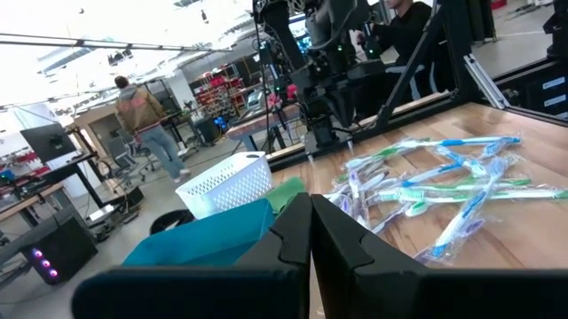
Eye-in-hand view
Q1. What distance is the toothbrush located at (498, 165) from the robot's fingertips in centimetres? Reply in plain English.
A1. 39.2cm away.

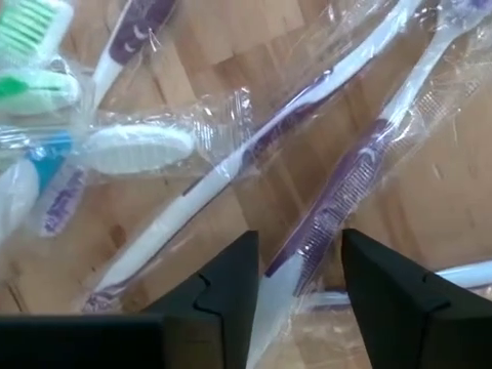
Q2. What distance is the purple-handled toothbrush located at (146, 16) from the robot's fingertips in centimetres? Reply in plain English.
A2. 8.8cm away.

